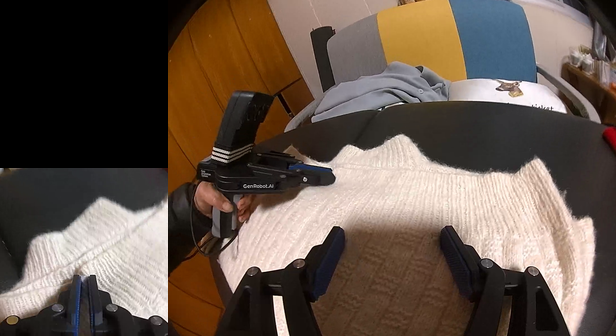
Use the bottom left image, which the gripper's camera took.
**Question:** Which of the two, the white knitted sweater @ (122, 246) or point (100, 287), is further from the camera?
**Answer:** The white knitted sweater @ (122, 246) is the more distant one.

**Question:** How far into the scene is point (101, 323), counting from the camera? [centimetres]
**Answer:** 7.3 centimetres, roughly.

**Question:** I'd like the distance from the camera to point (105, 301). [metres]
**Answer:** Roughly 0.091 metres.

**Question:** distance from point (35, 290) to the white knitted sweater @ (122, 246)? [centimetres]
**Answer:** Estimated: 9.9 centimetres.

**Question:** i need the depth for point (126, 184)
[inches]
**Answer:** Point (126, 184) sits about 10.4 inches away.

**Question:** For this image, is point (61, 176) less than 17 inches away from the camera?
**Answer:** yes

